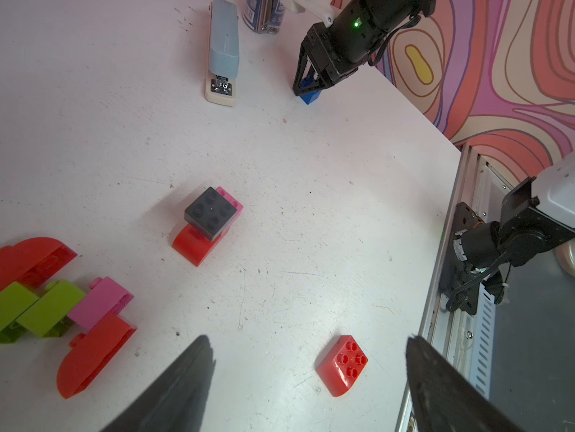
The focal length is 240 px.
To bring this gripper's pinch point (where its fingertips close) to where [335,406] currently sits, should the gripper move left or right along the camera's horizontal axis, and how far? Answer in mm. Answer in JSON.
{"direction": "right", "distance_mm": 42}

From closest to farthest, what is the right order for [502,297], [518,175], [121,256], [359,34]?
[121,256] < [359,34] < [502,297] < [518,175]

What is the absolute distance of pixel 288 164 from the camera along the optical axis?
1.118 feet

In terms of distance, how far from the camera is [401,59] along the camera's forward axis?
1.730 ft

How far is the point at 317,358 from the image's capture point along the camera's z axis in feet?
0.85

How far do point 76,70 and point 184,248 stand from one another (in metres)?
0.23

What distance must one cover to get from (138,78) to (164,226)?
0.18m

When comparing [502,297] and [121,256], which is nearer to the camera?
[121,256]

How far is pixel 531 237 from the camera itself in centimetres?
28.3

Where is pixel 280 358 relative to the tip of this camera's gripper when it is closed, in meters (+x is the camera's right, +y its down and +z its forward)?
(-0.013, 0.085, 0.151)

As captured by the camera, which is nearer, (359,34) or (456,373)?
(456,373)

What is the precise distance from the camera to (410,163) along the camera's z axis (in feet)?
1.47

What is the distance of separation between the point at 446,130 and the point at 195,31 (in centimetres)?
57.6

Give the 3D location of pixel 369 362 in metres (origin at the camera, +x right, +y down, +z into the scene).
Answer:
(0.097, 0.161, 0.278)

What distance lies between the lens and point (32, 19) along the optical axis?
11.29 inches

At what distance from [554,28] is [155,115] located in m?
0.64

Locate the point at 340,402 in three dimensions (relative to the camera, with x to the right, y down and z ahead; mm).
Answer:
(57, 183, 252)

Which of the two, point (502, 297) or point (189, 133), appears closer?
point (189, 133)

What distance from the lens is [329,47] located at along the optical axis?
312mm

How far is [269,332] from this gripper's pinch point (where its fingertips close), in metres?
0.17

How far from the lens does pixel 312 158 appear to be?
36.1 centimetres

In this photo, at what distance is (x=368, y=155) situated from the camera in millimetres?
412

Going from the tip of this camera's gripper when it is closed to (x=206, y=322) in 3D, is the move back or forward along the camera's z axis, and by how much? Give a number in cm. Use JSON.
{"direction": "forward", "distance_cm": 14.1}

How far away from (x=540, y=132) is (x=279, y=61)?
0.57 m

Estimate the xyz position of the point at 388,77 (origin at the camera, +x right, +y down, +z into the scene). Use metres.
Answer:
(0.247, -0.316, 0.566)

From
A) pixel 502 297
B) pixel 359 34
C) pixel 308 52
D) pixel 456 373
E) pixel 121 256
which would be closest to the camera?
pixel 456 373

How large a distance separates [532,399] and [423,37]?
2.074 feet
